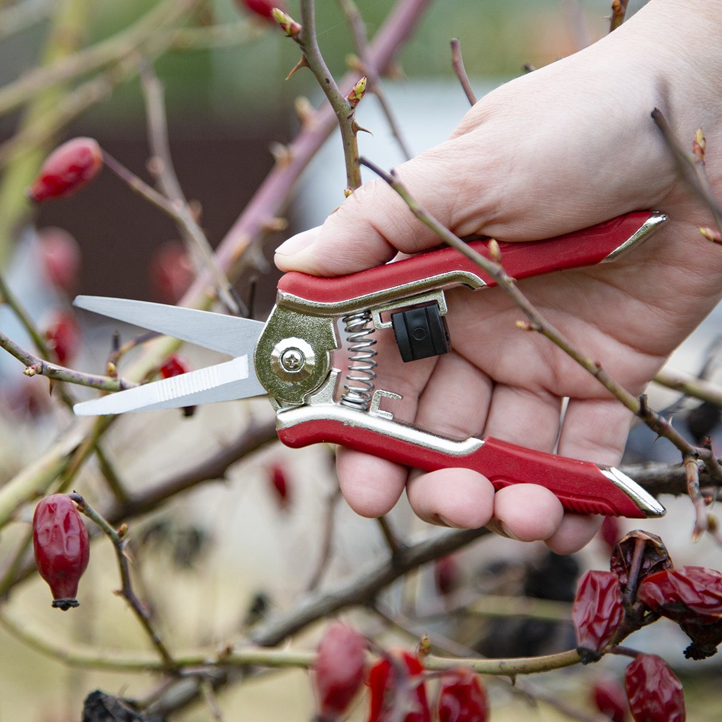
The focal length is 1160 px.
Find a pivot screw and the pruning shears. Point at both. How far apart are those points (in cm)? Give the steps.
Pivot screw: at (292, 358), depth ≈ 33.7 cm
Pruning shears: at (356, 398), depth ≈ 34.3 cm
Offset across the image ≈ 2.2 cm
Depth offset = 34.3 - 33.7 = 0.6 cm
Total distance = √(offset across the image² + depth offset²) = √(2.2² + 0.6²) = 2.3 cm
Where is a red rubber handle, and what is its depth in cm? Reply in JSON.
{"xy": [494, 467], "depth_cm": 33.6}
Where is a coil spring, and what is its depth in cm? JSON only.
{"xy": [360, 360], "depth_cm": 34.3}
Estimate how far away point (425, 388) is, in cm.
38.1
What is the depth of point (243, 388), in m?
0.338
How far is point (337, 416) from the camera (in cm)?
33.8
